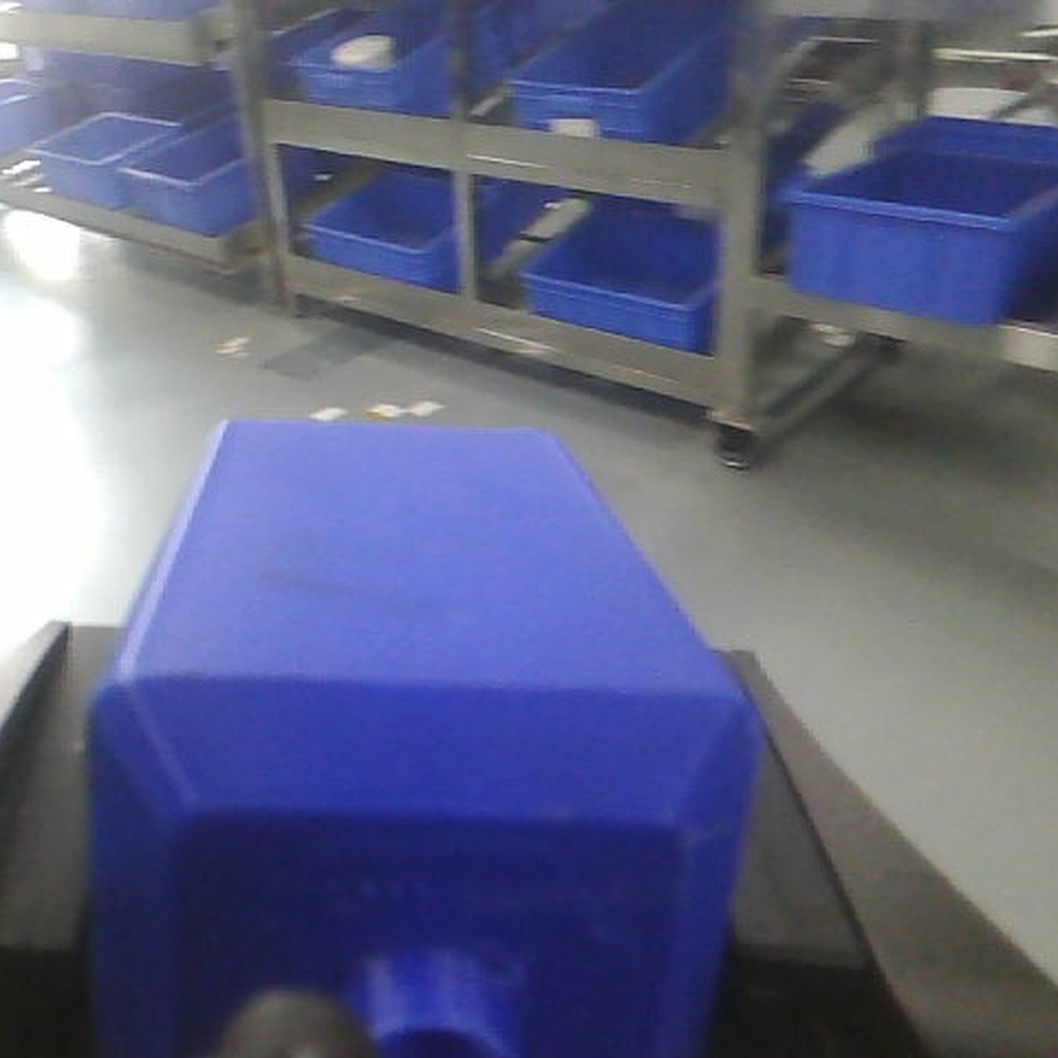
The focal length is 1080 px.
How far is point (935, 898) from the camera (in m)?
0.078
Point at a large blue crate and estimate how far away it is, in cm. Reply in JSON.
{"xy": [424, 754], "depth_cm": 7.2}
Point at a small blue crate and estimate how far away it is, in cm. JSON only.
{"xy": [80, 159], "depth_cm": 328.1}
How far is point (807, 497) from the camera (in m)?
2.031
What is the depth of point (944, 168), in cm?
200.1
